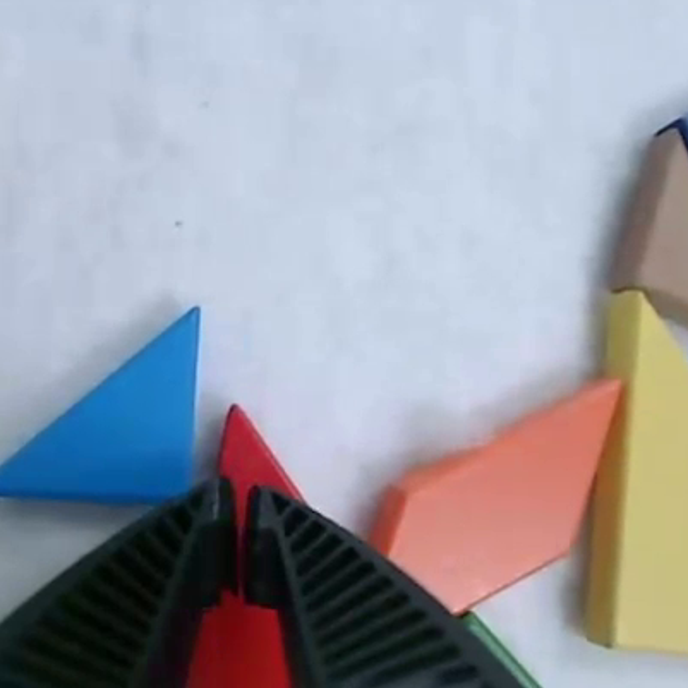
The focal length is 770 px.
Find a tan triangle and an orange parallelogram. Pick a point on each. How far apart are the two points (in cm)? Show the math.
Tan triangle: at (683, 261), depth ~ 14.9 cm
Orange parallelogram: at (494, 494), depth ~ 13.8 cm
Offset across the image ~ 5.8 cm
Depth offset = 14.9 - 13.8 = 1.1 cm
Total distance = sqrt(offset across the image**2 + depth offset**2) = sqrt(5.8**2 + 1.1**2) = 5.9 cm
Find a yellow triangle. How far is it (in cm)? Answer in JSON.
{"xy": [683, 512], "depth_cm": 14.5}
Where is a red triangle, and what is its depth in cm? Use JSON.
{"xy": [241, 446], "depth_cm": 13.3}
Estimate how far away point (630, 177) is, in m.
0.156
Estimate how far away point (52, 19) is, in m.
0.138
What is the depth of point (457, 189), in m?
0.150
